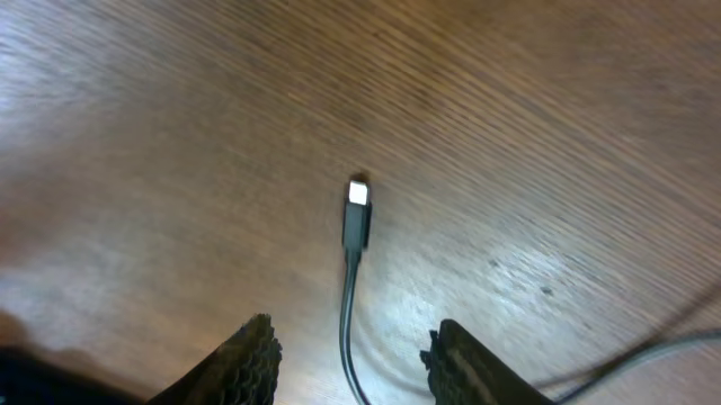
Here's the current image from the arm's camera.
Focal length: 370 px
Query: does point (x=355, y=65) sit closer to the lens than point (x=293, y=252) does
Result: Yes
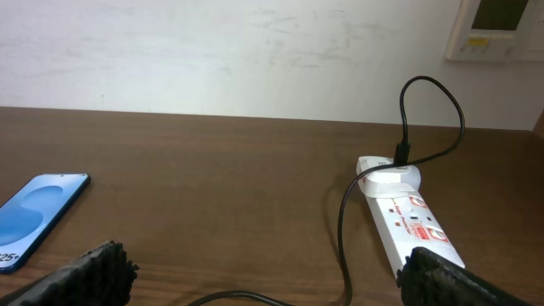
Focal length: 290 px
Query: does point (x=175, y=115) sit closer to the lens than point (x=363, y=154) does
Result: No
